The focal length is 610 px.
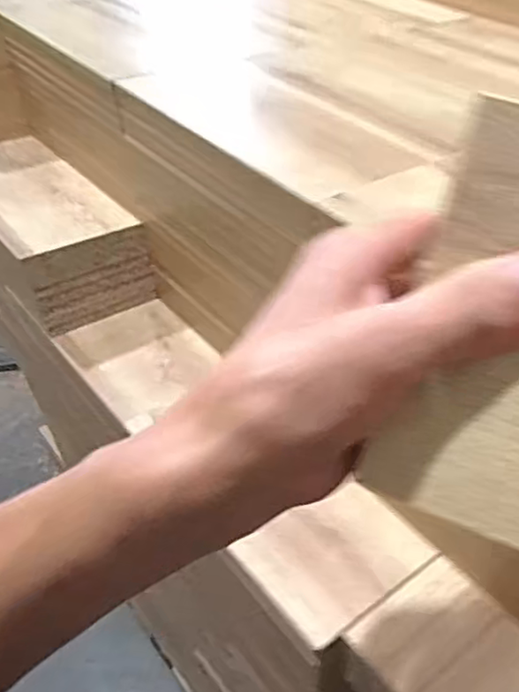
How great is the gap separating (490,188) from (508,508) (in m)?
0.10

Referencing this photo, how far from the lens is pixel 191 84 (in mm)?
657

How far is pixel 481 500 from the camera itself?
18.8 cm

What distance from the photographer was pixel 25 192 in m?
0.81

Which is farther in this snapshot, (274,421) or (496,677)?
(496,677)

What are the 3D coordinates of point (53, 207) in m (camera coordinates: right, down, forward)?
(-0.222, -0.145, 0.776)

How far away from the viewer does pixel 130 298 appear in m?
0.80

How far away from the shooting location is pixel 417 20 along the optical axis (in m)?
0.85

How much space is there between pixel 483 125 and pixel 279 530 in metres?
0.39

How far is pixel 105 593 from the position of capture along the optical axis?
0.24 meters

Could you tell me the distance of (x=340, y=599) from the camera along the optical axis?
1.517 ft

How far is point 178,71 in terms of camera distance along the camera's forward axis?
2.269 feet

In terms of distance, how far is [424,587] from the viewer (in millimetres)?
453

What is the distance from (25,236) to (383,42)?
1.545 feet

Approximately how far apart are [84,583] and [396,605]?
0.30 metres

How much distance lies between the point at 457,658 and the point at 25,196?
691 mm

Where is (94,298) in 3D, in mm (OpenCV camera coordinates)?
(-182, -45, 768)

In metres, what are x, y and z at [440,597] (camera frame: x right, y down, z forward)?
(0.144, 0.201, 0.444)

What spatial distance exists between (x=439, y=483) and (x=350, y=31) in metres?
0.76
